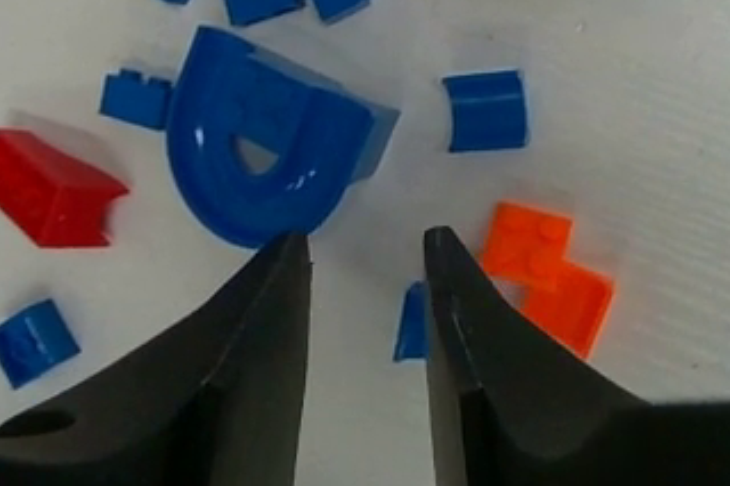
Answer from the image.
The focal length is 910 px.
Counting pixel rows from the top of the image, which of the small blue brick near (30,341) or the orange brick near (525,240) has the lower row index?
the orange brick
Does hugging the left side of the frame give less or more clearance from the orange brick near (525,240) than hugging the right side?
more
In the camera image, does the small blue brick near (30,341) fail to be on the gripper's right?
yes
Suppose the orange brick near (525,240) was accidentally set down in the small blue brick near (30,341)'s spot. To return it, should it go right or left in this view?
right
